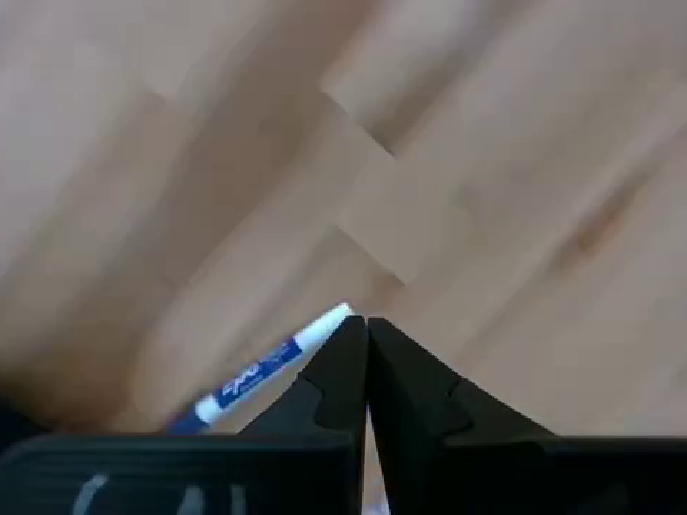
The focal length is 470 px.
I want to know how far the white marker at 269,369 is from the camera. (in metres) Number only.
0.230
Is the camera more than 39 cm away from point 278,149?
No.
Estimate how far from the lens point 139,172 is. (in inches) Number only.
7.9
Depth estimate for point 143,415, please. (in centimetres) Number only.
23.0
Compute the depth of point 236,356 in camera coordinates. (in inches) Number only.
8.9
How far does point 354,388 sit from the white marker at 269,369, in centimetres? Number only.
16.9
